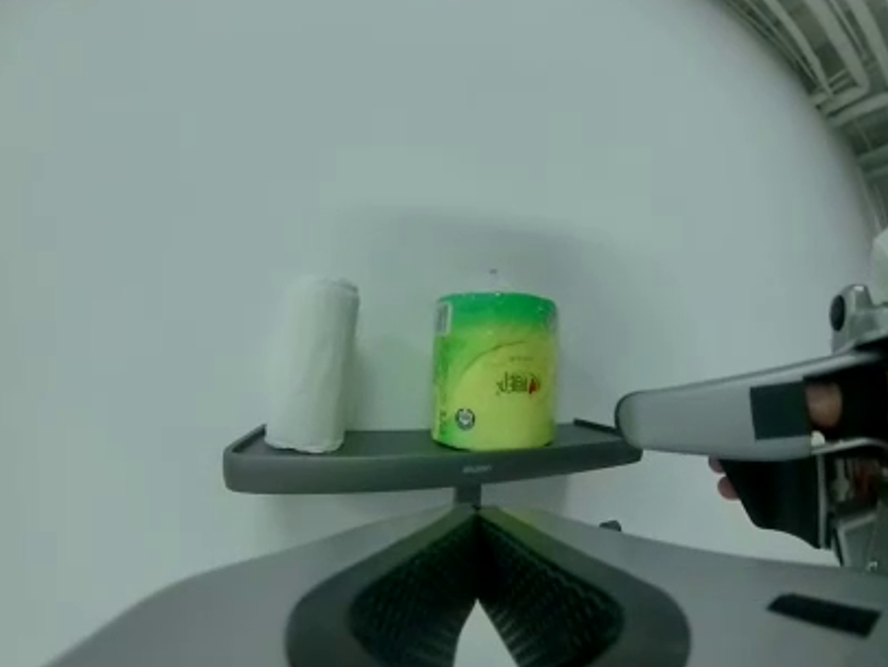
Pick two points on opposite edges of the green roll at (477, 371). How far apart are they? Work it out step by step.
Physical span ≈ 8.3 cm
Edges: (433, 370), (555, 373)
Span in pixels = √((555 − 433)² + (373 − 370)²) = 122 px
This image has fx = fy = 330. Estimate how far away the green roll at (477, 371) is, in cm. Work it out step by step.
Distance = focal length × physical span ÷ span in pixels = 330 × 8.3 ÷ 122 = 22.5 cm
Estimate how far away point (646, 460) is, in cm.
34.2
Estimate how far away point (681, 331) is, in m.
0.37
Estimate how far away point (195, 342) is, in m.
0.22
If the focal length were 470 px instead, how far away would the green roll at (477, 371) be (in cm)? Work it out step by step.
Distance = focal length × physical span ÷ span in pixels = 470 × 8.3 ÷ 122 = 32.0 cm
